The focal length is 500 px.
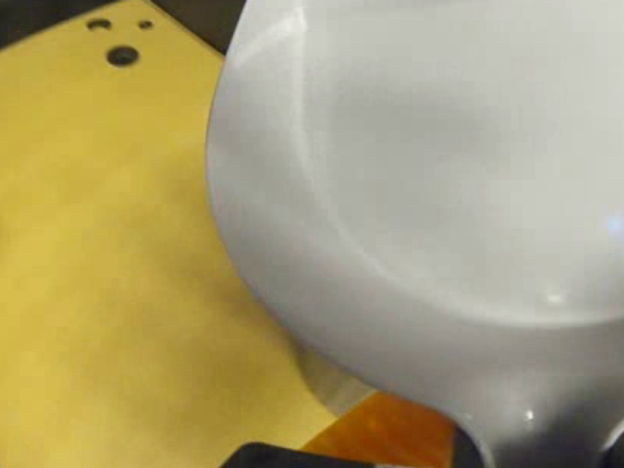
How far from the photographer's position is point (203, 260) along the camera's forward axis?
447 mm

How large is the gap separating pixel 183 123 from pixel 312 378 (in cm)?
33.7

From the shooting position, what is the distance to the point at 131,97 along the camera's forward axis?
55.0 centimetres

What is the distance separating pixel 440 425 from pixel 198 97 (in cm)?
55.8

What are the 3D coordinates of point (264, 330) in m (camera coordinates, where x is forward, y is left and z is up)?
(0.417, 0.046, -0.093)

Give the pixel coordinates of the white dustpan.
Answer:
[552, 163]

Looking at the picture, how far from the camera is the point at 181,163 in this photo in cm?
51.1

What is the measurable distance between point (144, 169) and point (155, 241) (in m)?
0.096

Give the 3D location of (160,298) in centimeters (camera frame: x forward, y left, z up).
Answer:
(41.4, 13.8, -6.7)

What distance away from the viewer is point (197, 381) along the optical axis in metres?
0.375

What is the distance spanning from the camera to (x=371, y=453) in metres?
0.093

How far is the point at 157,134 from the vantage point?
1.729 feet

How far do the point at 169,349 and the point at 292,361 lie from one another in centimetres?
10.3

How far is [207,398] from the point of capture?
367 millimetres

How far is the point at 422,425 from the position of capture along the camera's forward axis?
10.2 cm
